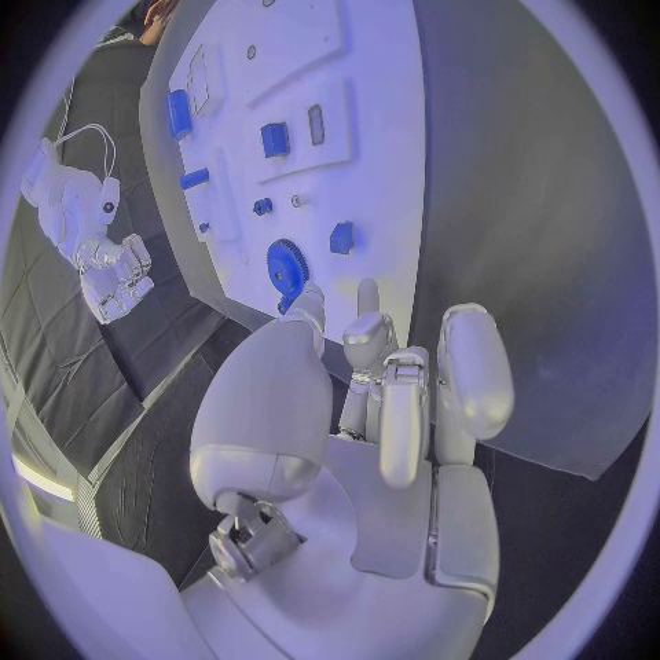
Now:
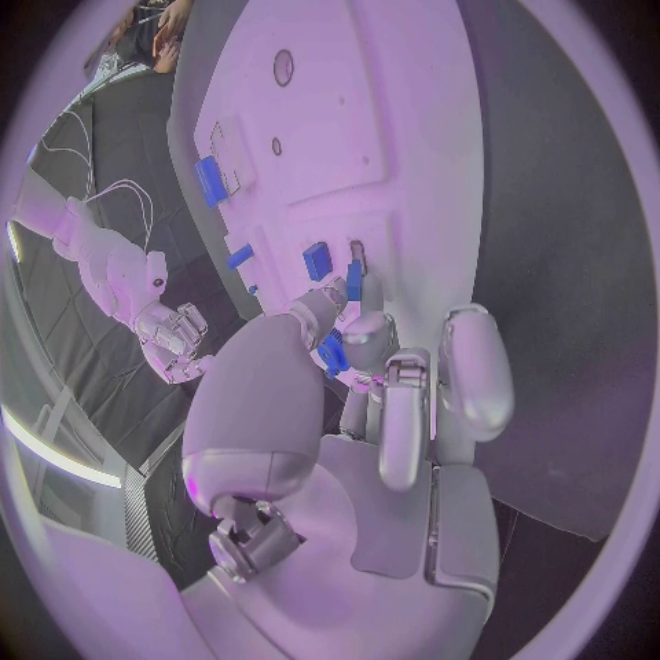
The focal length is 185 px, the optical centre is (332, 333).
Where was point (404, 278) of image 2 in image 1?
[359, 135]
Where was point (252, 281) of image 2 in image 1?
[204, 218]
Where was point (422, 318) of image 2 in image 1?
[380, 175]
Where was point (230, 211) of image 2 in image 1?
[191, 144]
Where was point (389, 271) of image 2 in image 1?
[344, 125]
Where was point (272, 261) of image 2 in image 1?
[228, 183]
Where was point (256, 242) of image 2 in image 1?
[213, 163]
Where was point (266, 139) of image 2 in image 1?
[242, 50]
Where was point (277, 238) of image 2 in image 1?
[235, 152]
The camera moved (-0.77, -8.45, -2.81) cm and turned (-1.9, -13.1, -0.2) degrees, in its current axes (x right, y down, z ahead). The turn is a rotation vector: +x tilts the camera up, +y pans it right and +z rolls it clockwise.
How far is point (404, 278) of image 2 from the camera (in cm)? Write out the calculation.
Same point in image 1: (359, 135)
Lens distortion: too large to triangulate
Estimated depth ≈ 11.9 cm
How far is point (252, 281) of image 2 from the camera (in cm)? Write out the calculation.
Same point in image 1: (204, 218)
Lens distortion: too large to triangulate
Estimated depth ≈ 30.4 cm
